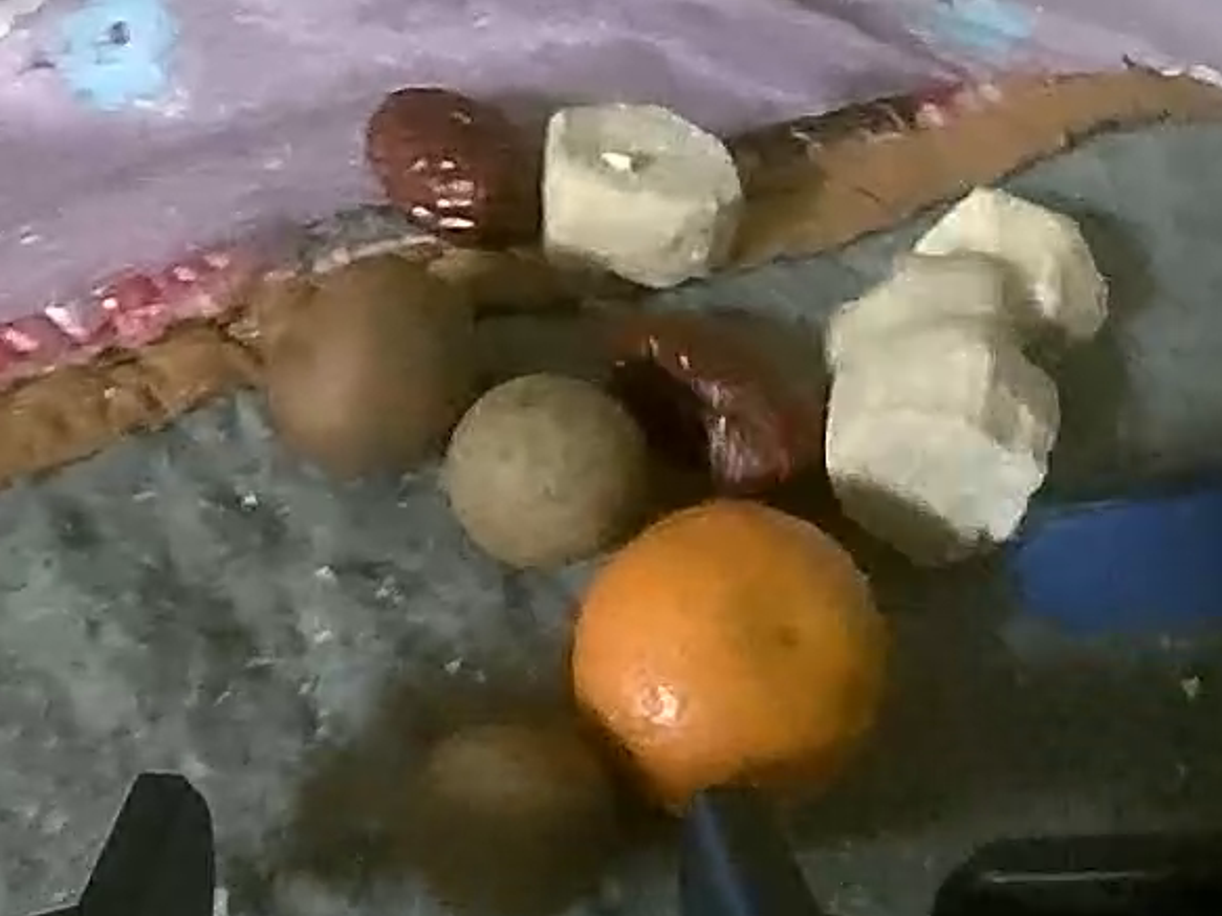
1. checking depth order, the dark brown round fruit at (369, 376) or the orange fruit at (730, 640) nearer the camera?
The orange fruit
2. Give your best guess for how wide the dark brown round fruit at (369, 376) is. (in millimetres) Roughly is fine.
24 mm
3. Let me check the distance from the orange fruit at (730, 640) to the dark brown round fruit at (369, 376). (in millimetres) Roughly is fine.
49 mm
